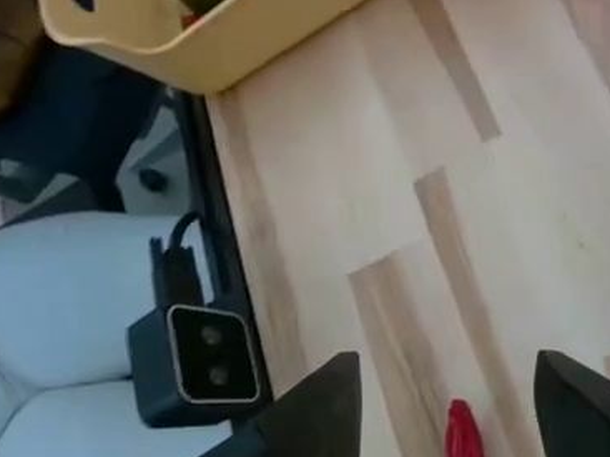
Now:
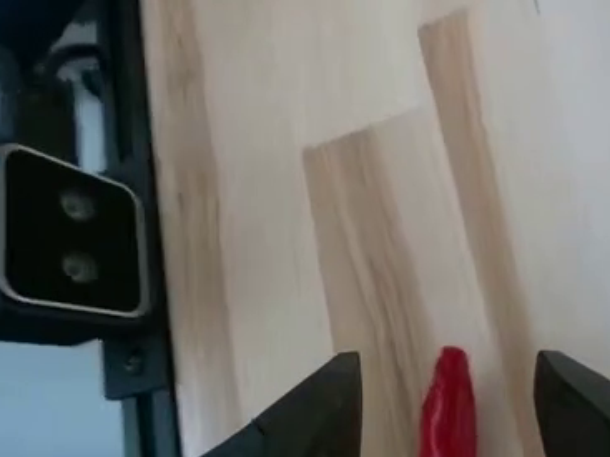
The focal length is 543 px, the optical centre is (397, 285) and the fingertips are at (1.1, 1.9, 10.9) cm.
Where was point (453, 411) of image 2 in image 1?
[466, 439]
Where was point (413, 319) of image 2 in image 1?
[435, 384]
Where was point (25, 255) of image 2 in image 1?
[191, 373]
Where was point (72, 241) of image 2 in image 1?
[212, 359]
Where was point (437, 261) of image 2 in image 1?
[446, 342]
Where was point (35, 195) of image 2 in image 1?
[189, 334]
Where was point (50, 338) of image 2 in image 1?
[205, 422]
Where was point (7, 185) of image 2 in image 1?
[175, 332]
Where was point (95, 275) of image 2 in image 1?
[226, 377]
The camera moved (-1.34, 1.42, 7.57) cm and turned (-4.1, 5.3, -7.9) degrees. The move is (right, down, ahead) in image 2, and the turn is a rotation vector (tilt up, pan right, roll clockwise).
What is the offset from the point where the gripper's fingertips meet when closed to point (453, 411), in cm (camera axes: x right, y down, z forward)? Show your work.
Same point in image 1: (466, 439)
Lens distortion: small
With the camera's turn undone = (466, 439) rotated by (4.1, -5.3, 7.9) degrees = (396, 402)
Shift in x = 396 - 453 = -57 px
Pixels from centre = 396 - 397 = -1 px
Depth = (focal length * move right - pixels from centre * move ahead) / shift = (543 * (-1.34) - (-1) * 7.57) / (-57) = (-727.62 - (-7.57)) / (-57) = -720.05 / (-57) = 12.6 cm
Right of the camera = (x - centre x) * depth / focal length = (453 - 397) * 12.6 / 543 = 1.3 cm
Down from the camera = (y - centre y) * depth / focal length = (411 - 285) * 12.6 / 543 = 2.9 cm
Offset = (right, down, depth) - fingertips = (1.3, 2.9, 12.6) - (1.1, 1.9, 10.9) = (0.2, 1.0, 1.7) cm
If I closed now, would that point be between the fingertips? maybe
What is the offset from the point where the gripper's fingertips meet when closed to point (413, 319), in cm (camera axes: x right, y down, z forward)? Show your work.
Same point in image 1: (435, 384)
Lens distortion: small
With the camera's turn undone = (435, 384) rotated by (4.1, -5.3, 7.9) degrees = (374, 345)
Shift in x = 374 - 413 = -39 px
Pixels from centre = 374 - 397 = -23 px
Depth = (focal length * move right - pixels from centre * move ahead) / shift = (543 * (-1.34) - (-23) * 7.57) / (-39) = (-727.62 - (-174.11)) / (-39) = -553.51 / (-39) = 14.2 cm
Right of the camera = (x - centre x) * depth / focal length = (413 - 397) * 14.2 / 543 = 0.4 cm
Down from the camera = (y - centre y) * depth / focal length = (319 - 285) * 14.2 / 543 = 0.9 cm
Offset = (right, down, depth) - fingertips = (0.4, 0.9, 14.2) - (1.1, 1.9, 10.9) = (-0.7, -1.0, 3.3) cm
If I closed now, would that point be between the fingertips? no
